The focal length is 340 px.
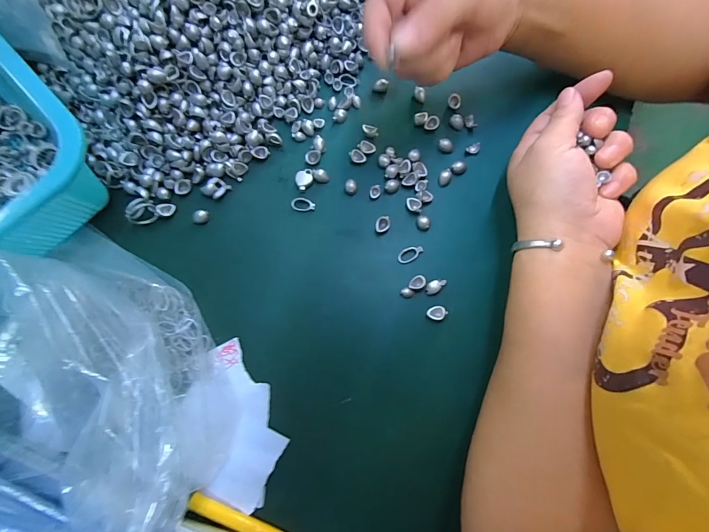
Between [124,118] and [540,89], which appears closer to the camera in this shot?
[124,118]

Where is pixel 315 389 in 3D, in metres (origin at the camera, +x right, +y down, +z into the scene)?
(-0.028, 0.087, 0.240)

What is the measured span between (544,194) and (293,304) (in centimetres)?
18.2

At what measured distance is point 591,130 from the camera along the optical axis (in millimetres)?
222

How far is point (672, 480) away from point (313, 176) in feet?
0.830

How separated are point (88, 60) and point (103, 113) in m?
0.040

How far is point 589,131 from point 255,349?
270mm

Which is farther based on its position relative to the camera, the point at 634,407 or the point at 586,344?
the point at 586,344

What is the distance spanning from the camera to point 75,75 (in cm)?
25.8

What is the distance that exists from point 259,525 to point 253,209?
21.3 centimetres

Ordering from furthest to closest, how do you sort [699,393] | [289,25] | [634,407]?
[289,25] > [634,407] > [699,393]

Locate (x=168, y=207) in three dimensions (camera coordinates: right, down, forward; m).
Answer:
(-0.141, -0.044, 0.259)

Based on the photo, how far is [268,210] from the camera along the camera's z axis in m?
0.263

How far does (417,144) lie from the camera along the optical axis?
0.911 feet

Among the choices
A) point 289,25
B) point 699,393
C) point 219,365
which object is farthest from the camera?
point 289,25

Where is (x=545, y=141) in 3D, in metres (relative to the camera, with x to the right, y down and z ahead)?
(0.120, -0.078, 0.213)

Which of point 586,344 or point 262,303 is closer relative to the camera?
point 586,344

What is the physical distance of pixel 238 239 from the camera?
25.8cm

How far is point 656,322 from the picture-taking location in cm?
15.8

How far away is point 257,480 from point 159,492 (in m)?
0.063

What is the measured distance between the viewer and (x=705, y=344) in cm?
13.3

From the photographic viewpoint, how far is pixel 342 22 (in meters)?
0.286

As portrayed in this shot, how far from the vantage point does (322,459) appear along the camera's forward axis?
0.226 meters
